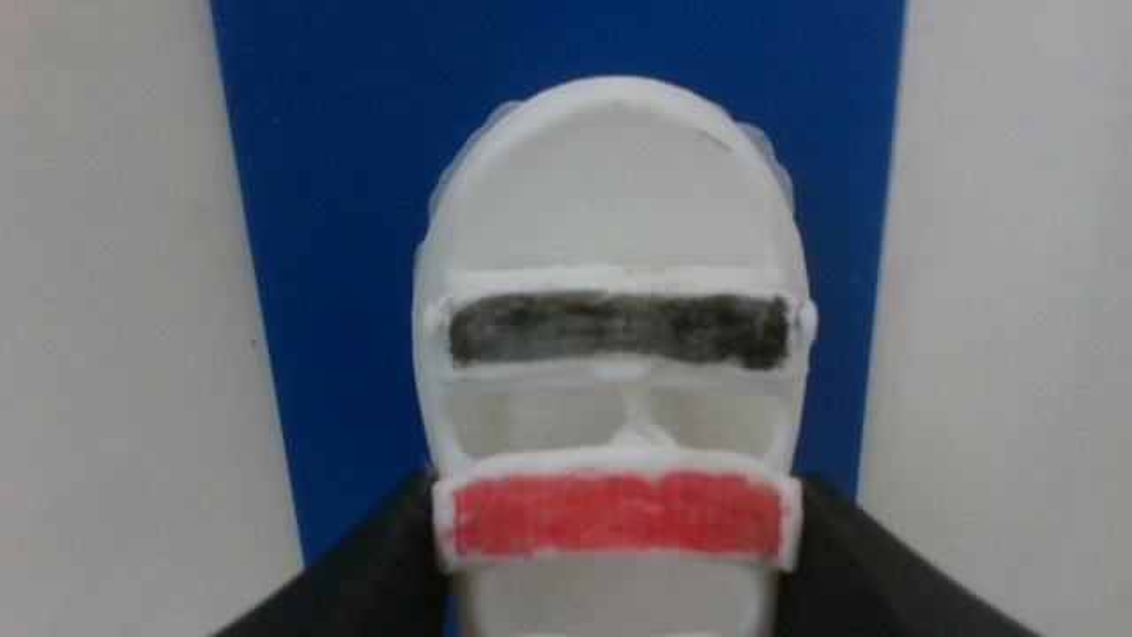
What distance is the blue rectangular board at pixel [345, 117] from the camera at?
approx. 11.5 cm
